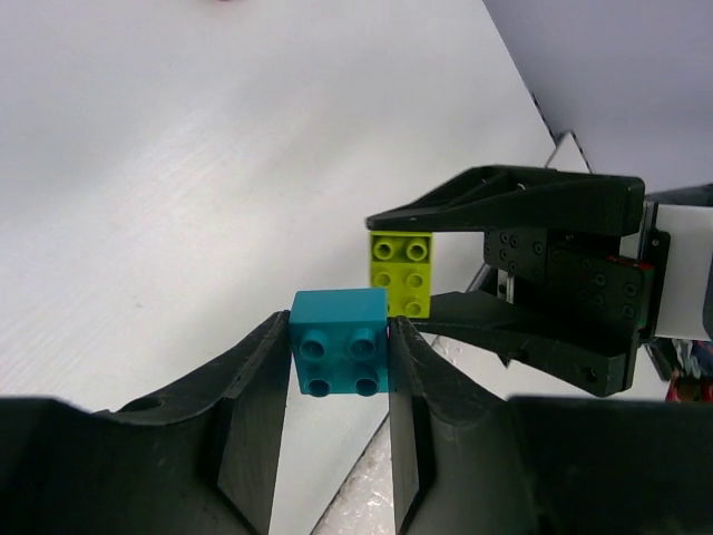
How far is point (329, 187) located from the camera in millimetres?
437

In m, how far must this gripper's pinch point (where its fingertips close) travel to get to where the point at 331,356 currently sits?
0.013

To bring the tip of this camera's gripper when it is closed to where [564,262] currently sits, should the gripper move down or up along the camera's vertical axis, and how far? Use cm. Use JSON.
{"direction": "up", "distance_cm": 2.3}

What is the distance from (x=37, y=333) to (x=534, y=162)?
0.640 meters

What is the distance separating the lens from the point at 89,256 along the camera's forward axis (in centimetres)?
31.4

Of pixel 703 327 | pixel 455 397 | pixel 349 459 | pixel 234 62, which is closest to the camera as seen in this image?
pixel 455 397

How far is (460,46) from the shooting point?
0.564 m

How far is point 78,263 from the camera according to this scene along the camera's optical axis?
1.015 ft

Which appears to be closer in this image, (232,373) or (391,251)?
(232,373)

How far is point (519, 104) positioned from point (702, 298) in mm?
536

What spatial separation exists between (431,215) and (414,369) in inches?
5.07

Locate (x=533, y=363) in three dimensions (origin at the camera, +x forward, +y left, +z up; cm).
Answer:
(21.5, -9.0, -4.4)

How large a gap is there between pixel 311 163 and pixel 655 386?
850mm

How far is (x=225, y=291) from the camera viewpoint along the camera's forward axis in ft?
1.220

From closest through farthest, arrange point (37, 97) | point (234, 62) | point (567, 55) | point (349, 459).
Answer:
point (37, 97) < point (234, 62) < point (349, 459) < point (567, 55)

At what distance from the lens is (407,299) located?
0.227 meters

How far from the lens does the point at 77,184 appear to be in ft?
1.019

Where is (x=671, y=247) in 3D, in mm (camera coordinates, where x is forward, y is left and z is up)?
(181, -134, 11)

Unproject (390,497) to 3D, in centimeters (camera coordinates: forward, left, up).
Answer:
(46.5, -4.1, -24.0)

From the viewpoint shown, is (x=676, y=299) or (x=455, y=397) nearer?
(x=455, y=397)

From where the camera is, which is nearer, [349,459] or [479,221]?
[479,221]

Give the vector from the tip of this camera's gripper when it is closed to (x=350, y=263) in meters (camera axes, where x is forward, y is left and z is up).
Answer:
(0.299, -0.004, 0.028)

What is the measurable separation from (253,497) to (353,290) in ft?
0.242

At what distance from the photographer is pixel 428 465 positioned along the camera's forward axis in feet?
0.202

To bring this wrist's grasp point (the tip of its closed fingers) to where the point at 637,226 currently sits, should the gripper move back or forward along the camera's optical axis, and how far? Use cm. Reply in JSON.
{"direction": "forward", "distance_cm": 2.4}

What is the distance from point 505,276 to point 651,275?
0.289ft

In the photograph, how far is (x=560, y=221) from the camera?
0.188m
